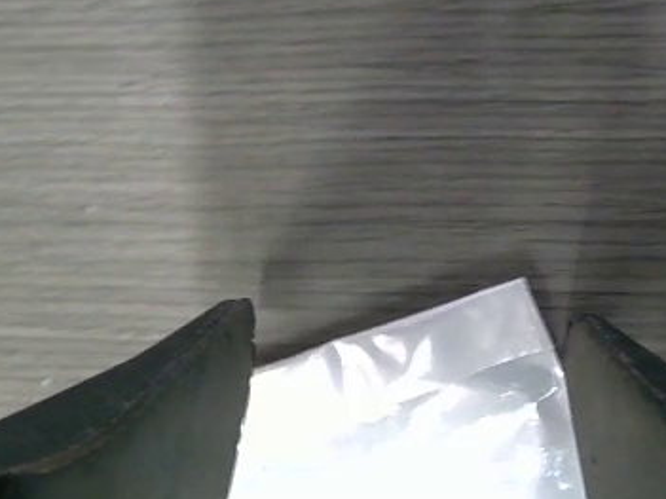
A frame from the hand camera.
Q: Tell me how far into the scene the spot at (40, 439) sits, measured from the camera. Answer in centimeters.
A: The spot at (40, 439) sits about 8.4 cm away.
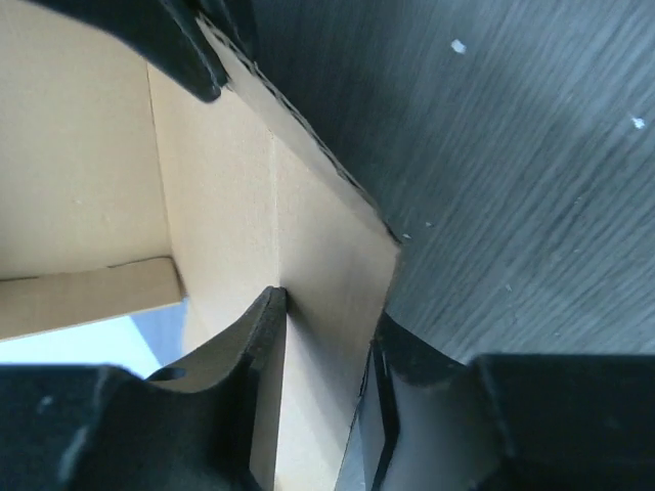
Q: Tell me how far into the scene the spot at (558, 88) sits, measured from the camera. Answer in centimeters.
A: The spot at (558, 88) sits about 12.2 cm away.
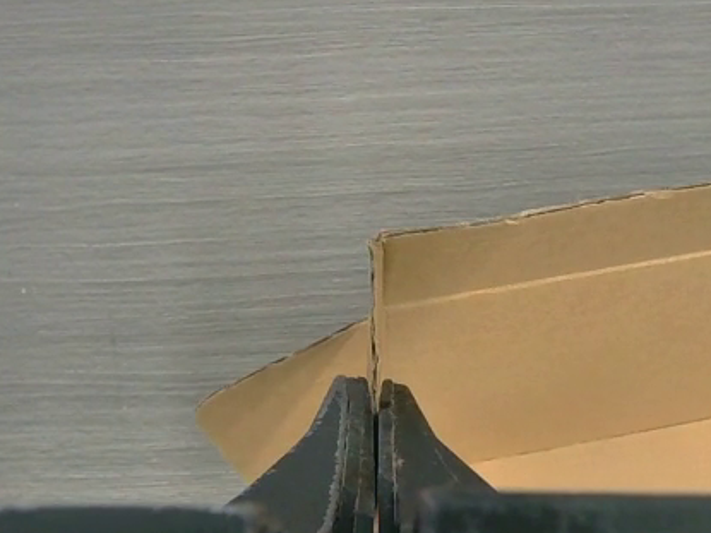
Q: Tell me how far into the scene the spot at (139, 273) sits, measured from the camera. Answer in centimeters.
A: The spot at (139, 273) sits about 43.8 cm away.
